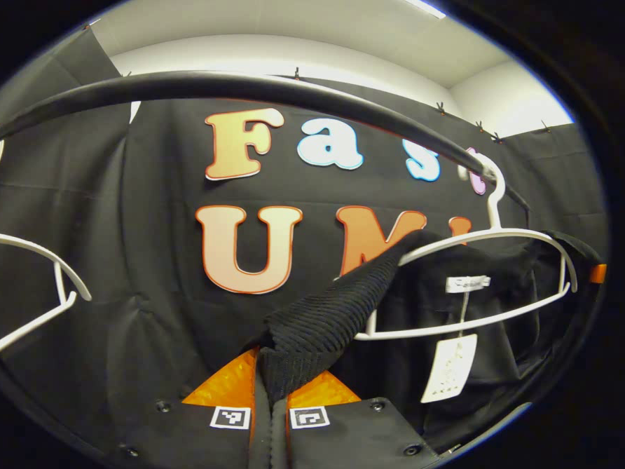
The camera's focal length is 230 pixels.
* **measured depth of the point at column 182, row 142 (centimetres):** 64
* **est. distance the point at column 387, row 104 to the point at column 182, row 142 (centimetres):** 92
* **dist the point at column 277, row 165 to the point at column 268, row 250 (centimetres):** 32
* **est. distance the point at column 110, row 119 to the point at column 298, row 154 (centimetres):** 74
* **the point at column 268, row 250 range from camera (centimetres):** 67
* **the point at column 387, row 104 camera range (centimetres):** 86
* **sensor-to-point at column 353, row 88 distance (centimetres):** 84
